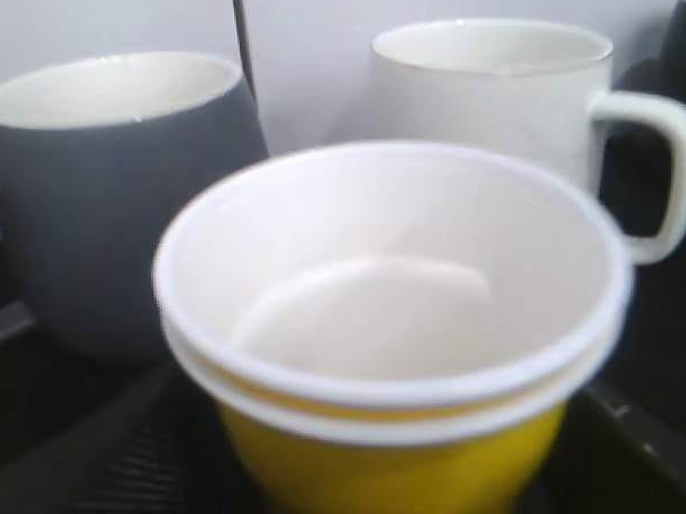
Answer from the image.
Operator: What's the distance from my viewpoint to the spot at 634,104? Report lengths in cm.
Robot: 17.2 cm
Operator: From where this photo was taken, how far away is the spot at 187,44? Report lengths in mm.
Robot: 280 mm
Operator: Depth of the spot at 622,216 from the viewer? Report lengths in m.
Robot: 0.238 m
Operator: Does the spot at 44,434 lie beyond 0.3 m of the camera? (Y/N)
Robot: N
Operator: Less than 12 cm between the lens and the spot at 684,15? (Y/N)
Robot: N
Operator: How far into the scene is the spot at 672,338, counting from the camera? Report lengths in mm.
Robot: 174 mm
